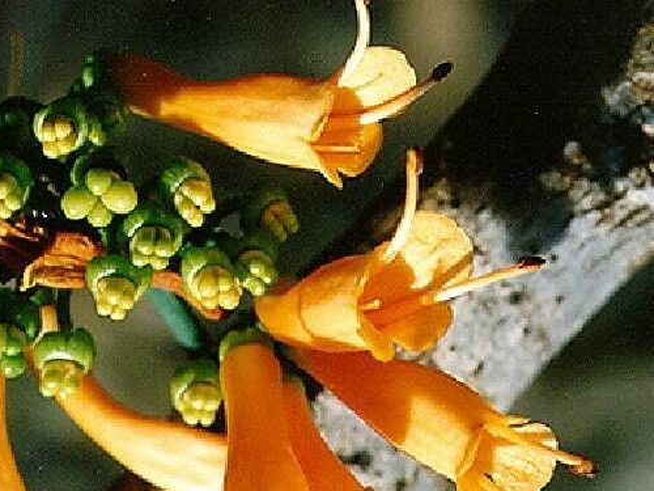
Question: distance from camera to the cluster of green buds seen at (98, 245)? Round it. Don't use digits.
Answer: Twenty centimetres.

